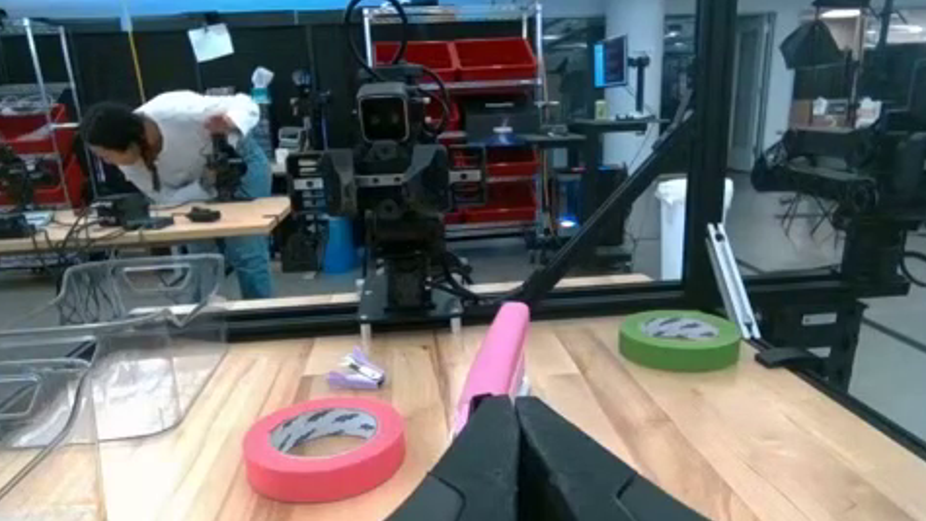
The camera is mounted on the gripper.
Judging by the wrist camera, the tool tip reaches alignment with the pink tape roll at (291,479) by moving down.
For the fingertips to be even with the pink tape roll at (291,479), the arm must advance 0.27 m.
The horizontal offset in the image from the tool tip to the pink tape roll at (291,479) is 0.13 m to the left.
